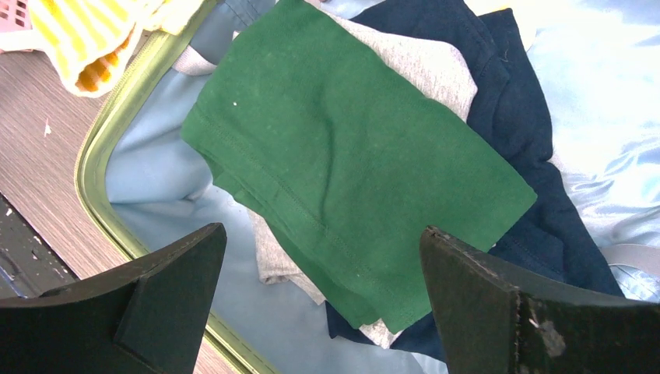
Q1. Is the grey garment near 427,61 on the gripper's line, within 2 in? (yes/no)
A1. No

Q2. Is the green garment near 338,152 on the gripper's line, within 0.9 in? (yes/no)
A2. No

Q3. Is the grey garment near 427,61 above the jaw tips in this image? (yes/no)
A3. Yes.

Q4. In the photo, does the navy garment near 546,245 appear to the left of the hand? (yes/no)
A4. No

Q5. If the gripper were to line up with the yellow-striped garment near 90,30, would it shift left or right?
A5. Pretty sure it's left.

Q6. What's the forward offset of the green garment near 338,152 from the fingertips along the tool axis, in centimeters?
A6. Approx. 10.6 cm.

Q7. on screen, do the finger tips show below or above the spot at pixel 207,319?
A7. In the picture, the finger tips are above the spot at pixel 207,319.

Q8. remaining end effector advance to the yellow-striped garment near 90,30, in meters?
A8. Approx. 0.165 m.

